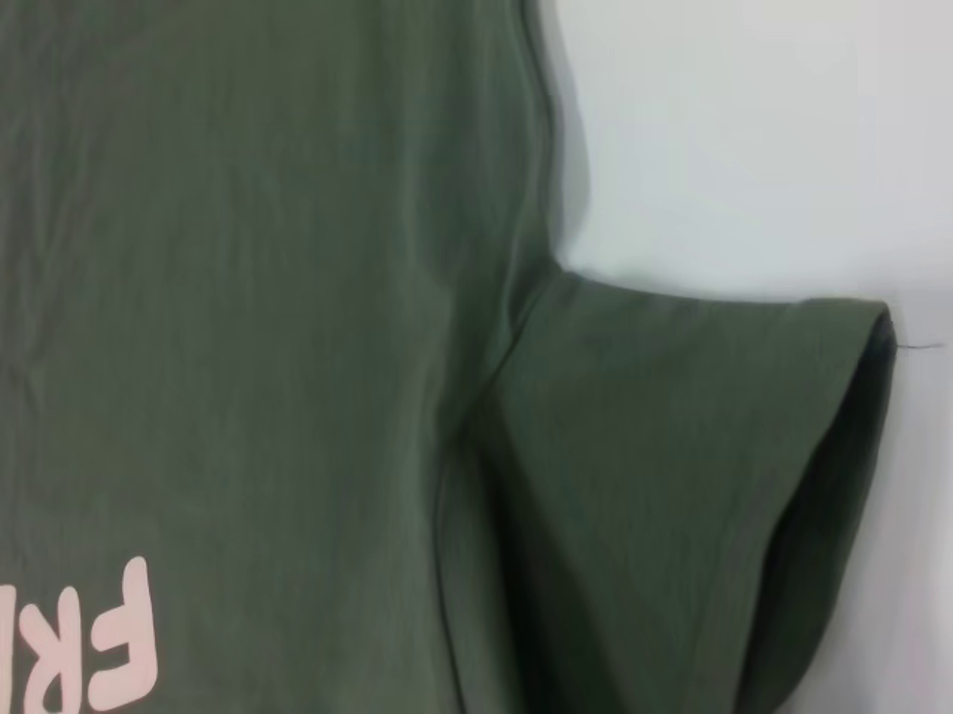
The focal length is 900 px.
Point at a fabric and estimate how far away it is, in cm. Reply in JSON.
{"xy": [343, 457], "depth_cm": 27.5}
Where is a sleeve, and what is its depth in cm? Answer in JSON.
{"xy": [679, 446], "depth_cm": 21.9}
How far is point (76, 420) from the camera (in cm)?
34.7
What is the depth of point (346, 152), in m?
0.305
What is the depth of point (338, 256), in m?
0.296
